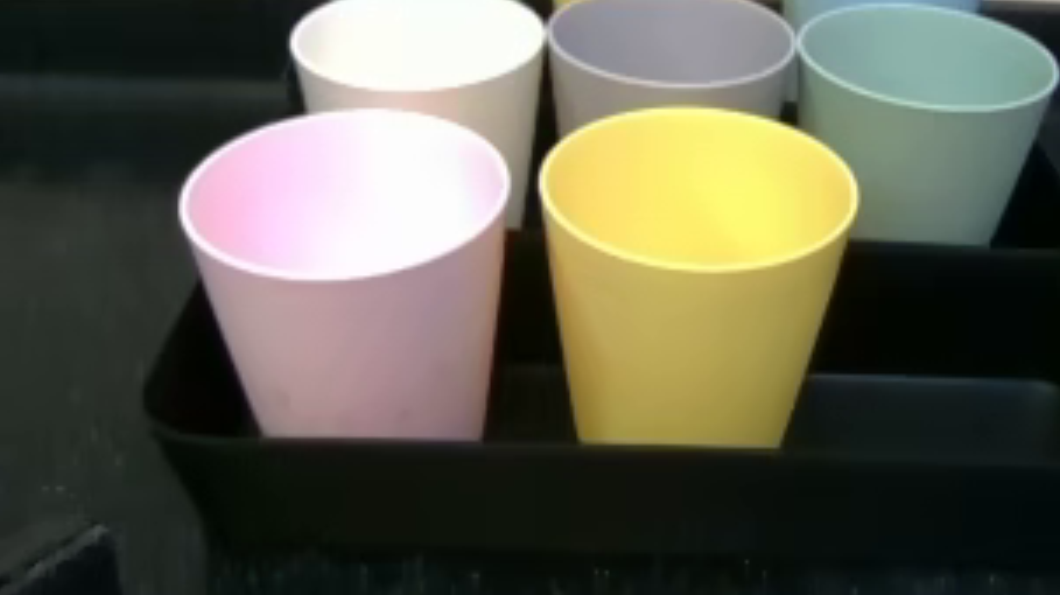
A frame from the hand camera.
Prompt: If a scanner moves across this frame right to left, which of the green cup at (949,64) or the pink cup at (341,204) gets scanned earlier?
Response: The green cup

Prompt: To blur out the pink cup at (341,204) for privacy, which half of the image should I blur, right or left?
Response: Left

